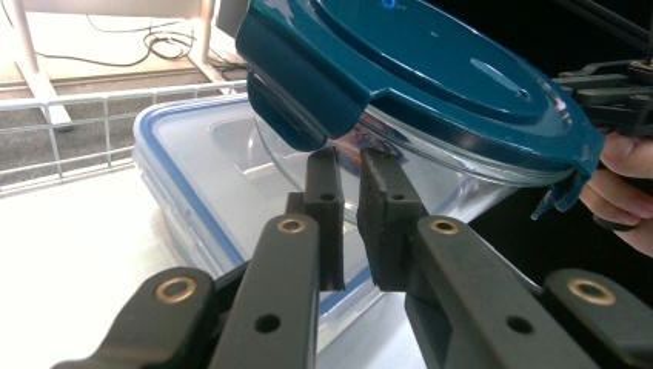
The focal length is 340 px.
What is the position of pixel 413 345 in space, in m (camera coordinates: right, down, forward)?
(0.111, 0.205, 0.425)

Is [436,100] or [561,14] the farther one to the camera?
[561,14]

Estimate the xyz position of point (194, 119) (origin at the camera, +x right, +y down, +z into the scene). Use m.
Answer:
(-0.065, -0.033, 0.165)

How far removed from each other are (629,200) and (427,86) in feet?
0.684

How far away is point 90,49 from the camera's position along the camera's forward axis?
5.278 ft

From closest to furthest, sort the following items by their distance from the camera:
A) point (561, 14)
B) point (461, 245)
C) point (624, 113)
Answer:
point (461, 245)
point (624, 113)
point (561, 14)

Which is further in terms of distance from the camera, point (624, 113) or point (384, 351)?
point (384, 351)

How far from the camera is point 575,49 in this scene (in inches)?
35.31

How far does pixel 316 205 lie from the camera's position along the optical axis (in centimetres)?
8.2

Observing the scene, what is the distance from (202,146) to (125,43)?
2.021 m

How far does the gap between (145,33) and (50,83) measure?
0.707m

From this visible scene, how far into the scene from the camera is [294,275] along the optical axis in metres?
0.061

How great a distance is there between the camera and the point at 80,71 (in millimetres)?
1486

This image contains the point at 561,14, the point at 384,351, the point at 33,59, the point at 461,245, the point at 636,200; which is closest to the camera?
the point at 461,245

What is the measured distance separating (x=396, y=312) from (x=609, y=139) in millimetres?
341

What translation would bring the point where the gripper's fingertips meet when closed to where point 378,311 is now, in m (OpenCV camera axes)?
(0.058, 0.165, 0.329)

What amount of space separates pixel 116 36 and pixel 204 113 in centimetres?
205.9

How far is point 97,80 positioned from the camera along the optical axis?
1484 mm

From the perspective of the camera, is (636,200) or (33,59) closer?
(636,200)

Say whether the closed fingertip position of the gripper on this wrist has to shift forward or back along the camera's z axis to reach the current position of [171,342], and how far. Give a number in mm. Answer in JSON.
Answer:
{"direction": "back", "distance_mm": 61}

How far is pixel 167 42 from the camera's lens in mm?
1912

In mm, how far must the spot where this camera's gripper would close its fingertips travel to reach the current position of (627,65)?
229

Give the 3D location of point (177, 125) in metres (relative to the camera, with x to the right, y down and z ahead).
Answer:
(-0.071, -0.028, 0.158)

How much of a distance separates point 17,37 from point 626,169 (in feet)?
6.054

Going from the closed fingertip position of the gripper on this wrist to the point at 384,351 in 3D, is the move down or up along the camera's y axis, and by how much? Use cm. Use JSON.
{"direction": "down", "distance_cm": 20.1}

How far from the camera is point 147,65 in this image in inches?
66.80

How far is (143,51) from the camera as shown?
5.791 feet
